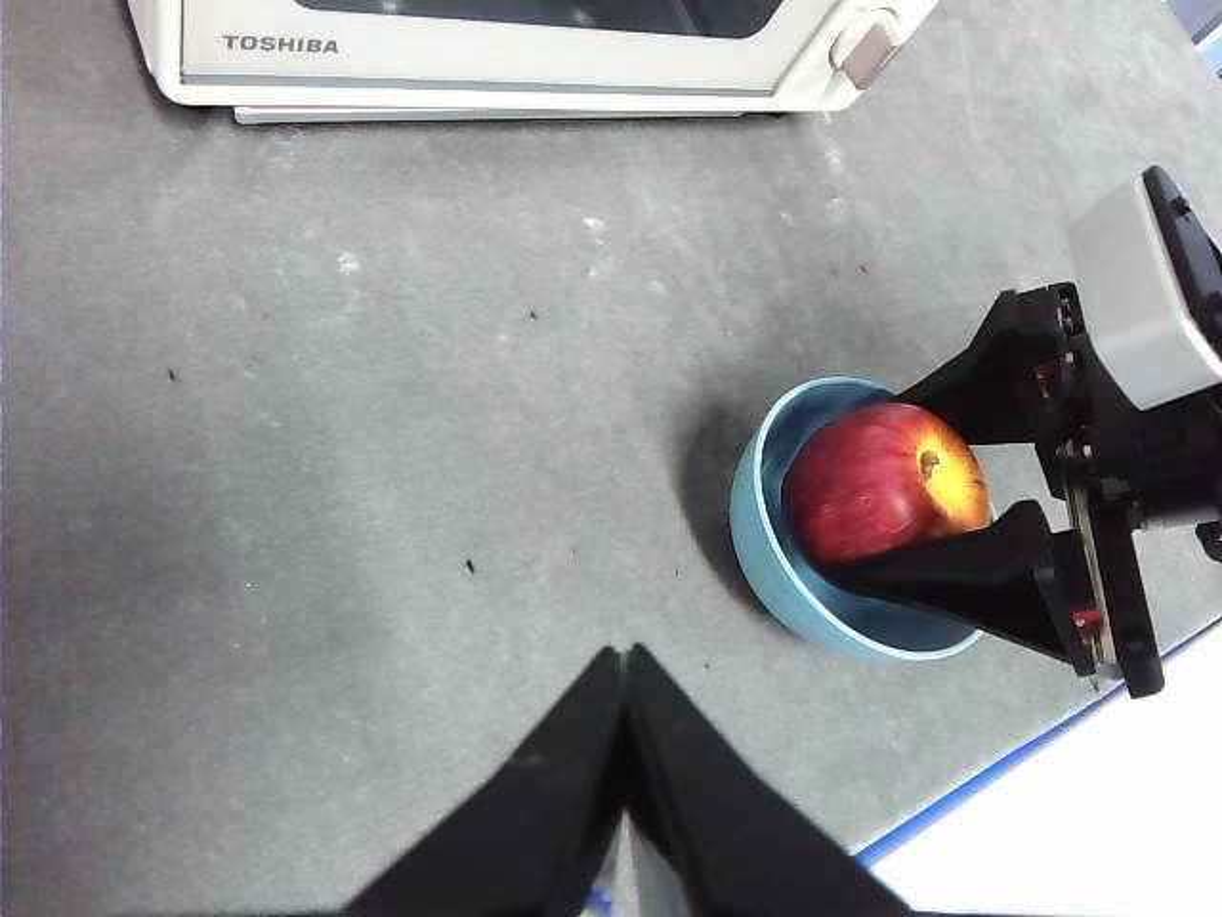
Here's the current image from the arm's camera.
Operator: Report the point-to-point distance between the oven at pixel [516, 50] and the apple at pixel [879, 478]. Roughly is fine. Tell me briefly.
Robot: 9 inches or so.
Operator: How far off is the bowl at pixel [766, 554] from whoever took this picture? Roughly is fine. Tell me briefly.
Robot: Depth: 13 inches.
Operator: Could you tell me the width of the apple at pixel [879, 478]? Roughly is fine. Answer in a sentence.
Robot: I'd estimate 3 inches.
